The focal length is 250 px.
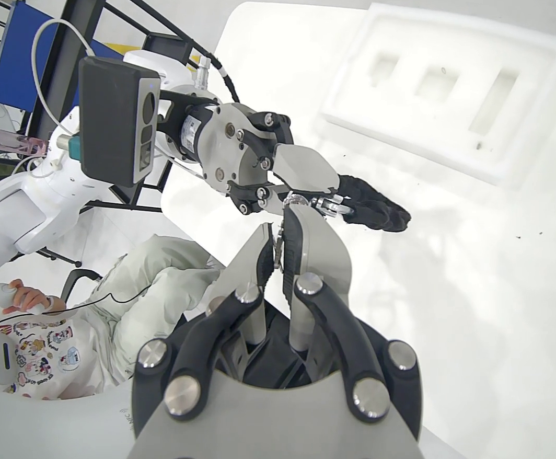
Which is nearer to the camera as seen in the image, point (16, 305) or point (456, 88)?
point (456, 88)

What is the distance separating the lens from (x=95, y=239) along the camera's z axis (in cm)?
211.0

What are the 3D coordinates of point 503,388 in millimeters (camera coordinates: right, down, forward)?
(326, 231, 325)

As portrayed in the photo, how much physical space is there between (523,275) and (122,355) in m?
1.077

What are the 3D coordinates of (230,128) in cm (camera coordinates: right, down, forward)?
(-4.1, -8.4, 20.8)

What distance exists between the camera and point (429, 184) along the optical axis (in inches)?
15.06

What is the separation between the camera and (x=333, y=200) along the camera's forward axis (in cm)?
17.7

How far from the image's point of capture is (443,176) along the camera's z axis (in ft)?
1.220

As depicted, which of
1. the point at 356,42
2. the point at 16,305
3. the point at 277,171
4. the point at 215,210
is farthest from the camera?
the point at 16,305

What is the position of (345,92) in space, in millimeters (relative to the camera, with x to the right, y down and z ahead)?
(116, -240, 421)

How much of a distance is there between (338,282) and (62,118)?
113.0 centimetres

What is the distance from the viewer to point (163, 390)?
0.218 feet

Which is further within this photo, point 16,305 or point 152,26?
point 152,26

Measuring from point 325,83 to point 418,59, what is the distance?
0.557 feet

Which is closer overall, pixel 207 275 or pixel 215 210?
pixel 215 210

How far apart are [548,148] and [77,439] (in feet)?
2.393

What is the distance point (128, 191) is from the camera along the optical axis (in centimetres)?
119.8

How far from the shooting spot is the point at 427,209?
0.384 meters

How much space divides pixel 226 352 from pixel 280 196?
139 millimetres

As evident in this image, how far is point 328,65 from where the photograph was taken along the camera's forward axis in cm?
46.8

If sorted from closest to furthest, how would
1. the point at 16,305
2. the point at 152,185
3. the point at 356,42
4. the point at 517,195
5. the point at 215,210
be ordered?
the point at 517,195 → the point at 356,42 → the point at 215,210 → the point at 16,305 → the point at 152,185

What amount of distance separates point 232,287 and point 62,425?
401 millimetres

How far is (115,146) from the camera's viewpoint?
14.4cm
